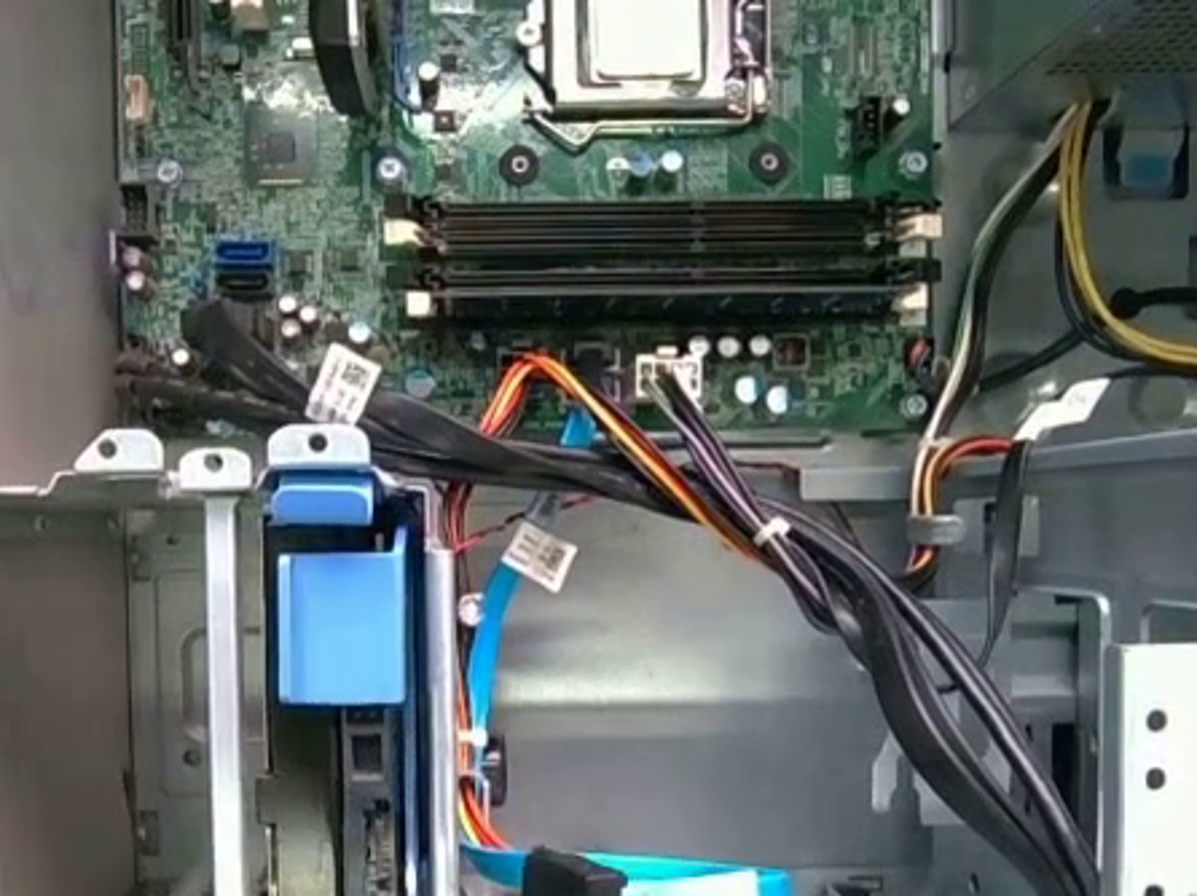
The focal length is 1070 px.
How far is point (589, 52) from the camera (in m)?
0.31
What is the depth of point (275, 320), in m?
0.32
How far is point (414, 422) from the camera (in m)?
0.25
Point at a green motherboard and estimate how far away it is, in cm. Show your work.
Pixel: (234, 143)
Opposite edges: (122, 177), (932, 177)
Size in pixels = 932 - 122 = 810 px
Actual size ≈ 24.2 cm
Depth = focal length · actual size / size in pixels = 1070 · 24.2 / 810 = 32.0 cm
